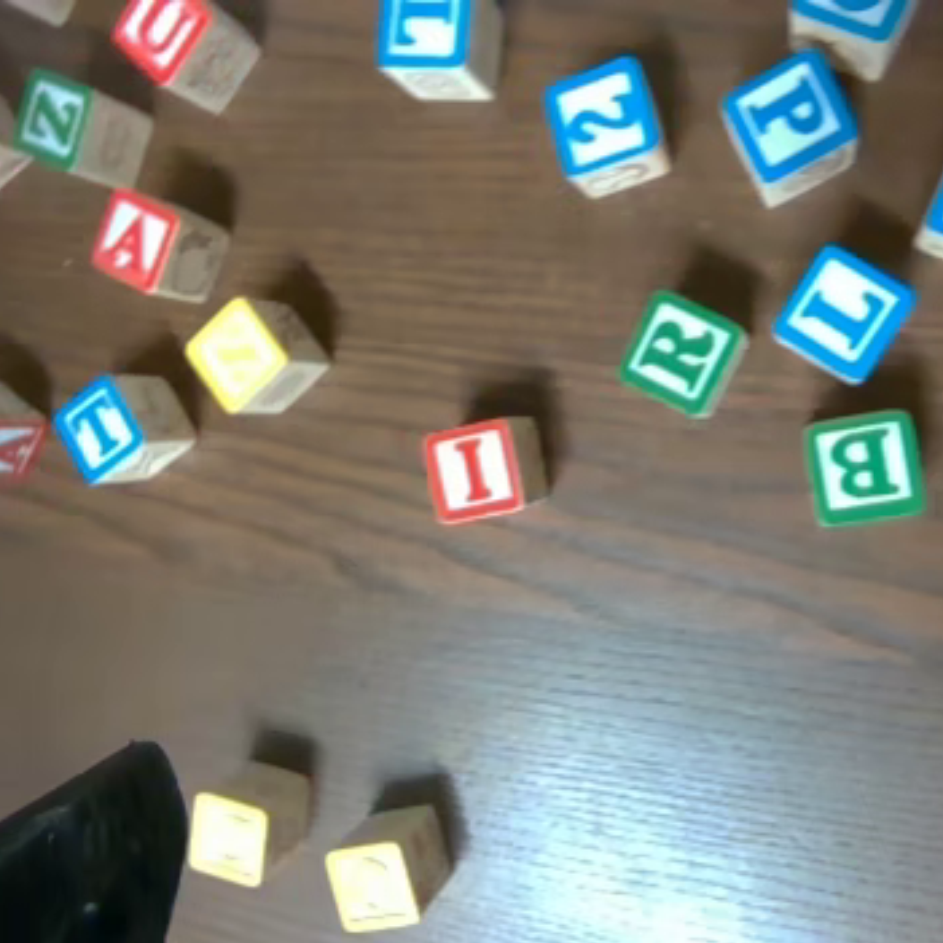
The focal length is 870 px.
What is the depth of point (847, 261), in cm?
24.9
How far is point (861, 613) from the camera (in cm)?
28.4
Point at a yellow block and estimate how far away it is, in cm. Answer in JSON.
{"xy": [237, 358], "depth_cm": 29.9}
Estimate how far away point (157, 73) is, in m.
0.299
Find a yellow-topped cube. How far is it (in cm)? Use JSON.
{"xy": [251, 818], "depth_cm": 31.2}
